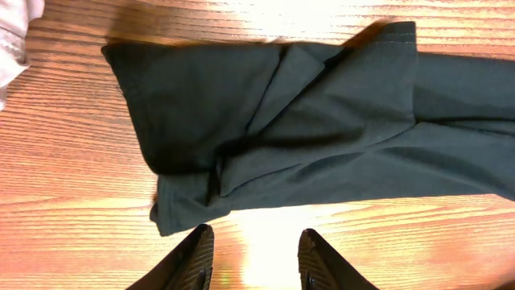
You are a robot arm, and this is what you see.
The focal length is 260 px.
[INFO] lateral and vertical fingertip move to the cloth at pixel (13,28): Left: 11.8 centimeters and up: 6.8 centimeters
[INFO] the cloth at pixel (13,28) along-axis offset from the jaw tips: 6.7 centimeters
[INFO] the black garment at pixel (298,124) separation from fingertips: 15.8 centimeters
